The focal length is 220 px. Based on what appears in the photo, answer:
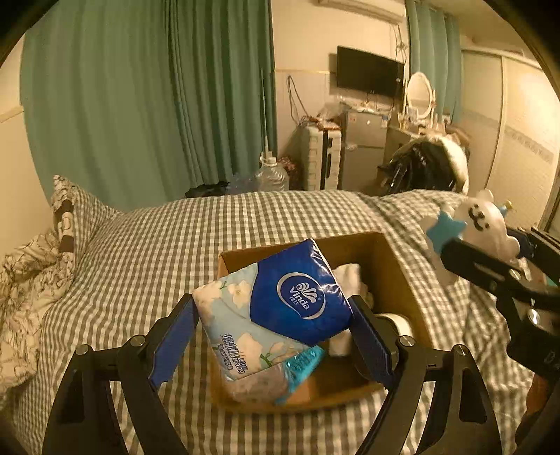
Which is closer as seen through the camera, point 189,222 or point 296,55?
point 189,222

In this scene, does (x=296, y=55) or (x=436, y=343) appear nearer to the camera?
(x=436, y=343)

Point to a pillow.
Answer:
(42, 252)

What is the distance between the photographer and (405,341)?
0.068 m

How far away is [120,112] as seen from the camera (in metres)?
0.808

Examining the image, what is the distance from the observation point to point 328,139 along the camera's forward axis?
1510 mm

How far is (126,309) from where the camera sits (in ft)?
1.016

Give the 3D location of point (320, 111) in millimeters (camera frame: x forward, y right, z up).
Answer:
(1733, 453, 1203)

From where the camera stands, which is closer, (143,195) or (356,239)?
(356,239)

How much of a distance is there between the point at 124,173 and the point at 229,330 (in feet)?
4.034

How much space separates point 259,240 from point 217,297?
1.061 feet

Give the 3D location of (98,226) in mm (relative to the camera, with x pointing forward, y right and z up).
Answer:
(516, -542, 41)

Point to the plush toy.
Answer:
(472, 224)

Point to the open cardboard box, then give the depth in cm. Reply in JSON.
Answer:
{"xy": [402, 280], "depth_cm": 21.9}

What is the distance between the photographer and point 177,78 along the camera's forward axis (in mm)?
1415

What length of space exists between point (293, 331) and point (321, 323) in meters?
0.014

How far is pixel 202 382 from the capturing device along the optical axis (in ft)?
0.786

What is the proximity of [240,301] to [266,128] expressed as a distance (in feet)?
6.963

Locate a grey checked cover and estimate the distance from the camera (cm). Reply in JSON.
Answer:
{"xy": [147, 245], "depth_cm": 44.0}

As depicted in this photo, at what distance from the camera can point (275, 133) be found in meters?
1.900

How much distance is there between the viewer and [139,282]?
357mm
